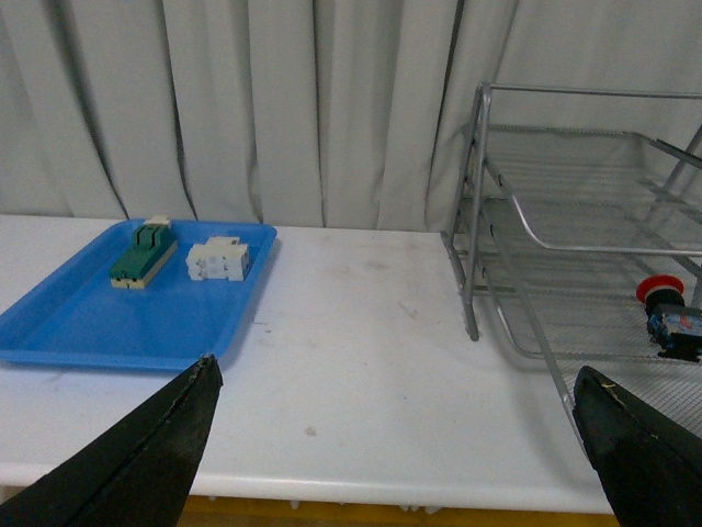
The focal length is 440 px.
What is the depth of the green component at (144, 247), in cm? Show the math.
Actual size ~ 9.6 cm
Endpoints: (118, 278), (163, 226)
Size in the image = sqrt((163 - 118)**2 + (278 - 226)**2) = 69 px
Distance = focal length * actual size / size in the image = 440 * 9.6 / 69 = 61.2 cm
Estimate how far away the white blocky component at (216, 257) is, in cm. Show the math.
Actual size ~ 8.1 cm
Endpoints: (187, 257), (249, 259)
Size in the image = sqrt((249 - 187)**2 + (259 - 257)**2) = 62 px
Distance = focal length * actual size / size in the image = 440 * 8.1 / 62 = 57.5 cm
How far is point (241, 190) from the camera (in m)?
0.714
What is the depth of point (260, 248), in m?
0.660
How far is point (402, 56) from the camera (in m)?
0.588
